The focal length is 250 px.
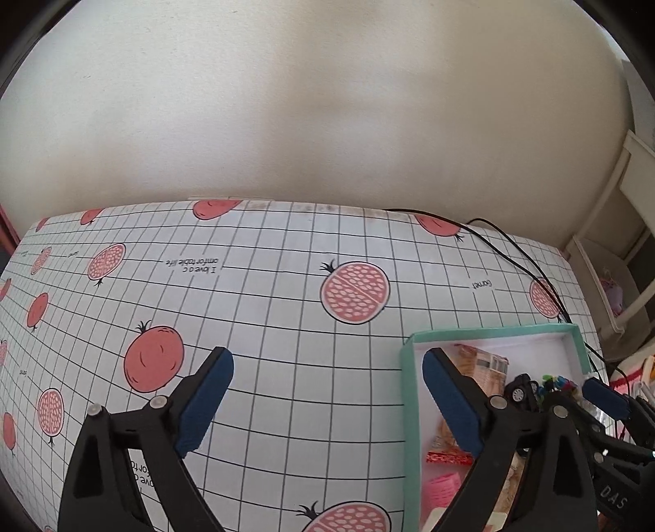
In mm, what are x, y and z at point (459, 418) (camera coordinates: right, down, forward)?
(46, 48, 70)

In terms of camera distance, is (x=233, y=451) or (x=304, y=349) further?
(x=304, y=349)

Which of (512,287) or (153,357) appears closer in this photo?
(153,357)

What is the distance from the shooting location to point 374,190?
353 millimetres

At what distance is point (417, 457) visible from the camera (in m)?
0.122

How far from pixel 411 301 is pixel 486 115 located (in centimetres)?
27.2

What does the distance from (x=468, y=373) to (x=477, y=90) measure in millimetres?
323

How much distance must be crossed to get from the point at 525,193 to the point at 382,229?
28.1 centimetres

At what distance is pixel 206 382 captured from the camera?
8.0 centimetres

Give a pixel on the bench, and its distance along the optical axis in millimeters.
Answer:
[266,327], 202 millimeters

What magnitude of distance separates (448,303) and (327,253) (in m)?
0.131

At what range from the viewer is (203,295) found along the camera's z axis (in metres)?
0.217

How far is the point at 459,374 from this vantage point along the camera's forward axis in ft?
0.270

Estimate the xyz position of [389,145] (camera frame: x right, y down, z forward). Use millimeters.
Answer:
(83, -181, 295)

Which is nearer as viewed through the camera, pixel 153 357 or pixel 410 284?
pixel 153 357

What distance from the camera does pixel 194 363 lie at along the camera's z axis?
6.98 inches

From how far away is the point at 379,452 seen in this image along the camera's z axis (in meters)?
0.146

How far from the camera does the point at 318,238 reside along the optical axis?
265 millimetres
